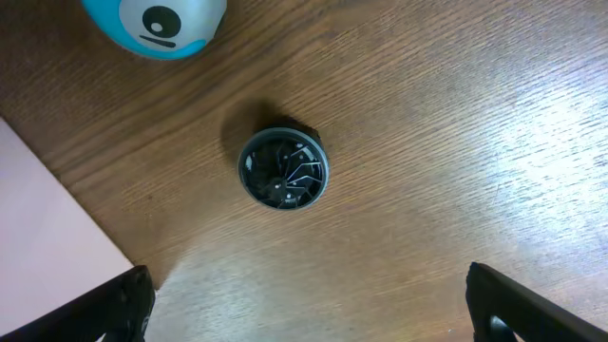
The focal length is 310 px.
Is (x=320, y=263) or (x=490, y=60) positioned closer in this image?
(x=490, y=60)

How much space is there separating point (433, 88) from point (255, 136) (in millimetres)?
102

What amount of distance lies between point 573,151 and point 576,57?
5.3cm

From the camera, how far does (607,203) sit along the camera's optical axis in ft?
0.610

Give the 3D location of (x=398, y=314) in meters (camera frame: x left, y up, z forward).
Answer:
(-0.078, -0.117, 0.247)

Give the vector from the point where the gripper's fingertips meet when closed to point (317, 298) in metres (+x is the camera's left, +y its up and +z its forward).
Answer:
(-0.014, -0.070, 0.155)

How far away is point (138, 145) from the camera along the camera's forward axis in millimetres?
207

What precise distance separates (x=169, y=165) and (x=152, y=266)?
0.101m

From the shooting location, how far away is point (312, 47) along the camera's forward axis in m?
0.167

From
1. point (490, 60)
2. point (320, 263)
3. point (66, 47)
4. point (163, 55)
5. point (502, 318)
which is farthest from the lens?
point (320, 263)

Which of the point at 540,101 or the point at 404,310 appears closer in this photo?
the point at 540,101

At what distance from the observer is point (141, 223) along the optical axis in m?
0.237

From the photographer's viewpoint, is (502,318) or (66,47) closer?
(502,318)

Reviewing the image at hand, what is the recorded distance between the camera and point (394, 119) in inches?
7.06

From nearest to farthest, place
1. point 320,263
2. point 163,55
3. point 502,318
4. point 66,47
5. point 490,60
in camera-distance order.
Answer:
point 502,318
point 163,55
point 490,60
point 66,47
point 320,263

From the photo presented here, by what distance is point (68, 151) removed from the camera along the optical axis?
0.216 m

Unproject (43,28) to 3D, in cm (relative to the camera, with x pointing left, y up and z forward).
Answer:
(15.2, 8.3, 18.0)

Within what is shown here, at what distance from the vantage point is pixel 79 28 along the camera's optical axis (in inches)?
6.98

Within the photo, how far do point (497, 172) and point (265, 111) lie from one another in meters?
0.145

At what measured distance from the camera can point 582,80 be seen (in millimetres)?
159

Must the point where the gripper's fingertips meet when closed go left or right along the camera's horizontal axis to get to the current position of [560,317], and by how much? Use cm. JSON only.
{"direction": "right", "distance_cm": 5.1}

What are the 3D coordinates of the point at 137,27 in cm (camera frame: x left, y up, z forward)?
(6.4, 5.6, 11.9)

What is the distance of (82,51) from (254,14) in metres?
0.109

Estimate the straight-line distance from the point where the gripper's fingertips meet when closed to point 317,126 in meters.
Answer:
0.111

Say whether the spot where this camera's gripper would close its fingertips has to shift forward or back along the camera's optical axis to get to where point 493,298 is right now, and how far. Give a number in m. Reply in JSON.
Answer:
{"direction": "back", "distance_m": 0.017}

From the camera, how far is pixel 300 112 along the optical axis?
0.184 metres

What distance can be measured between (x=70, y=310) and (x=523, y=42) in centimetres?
20.9
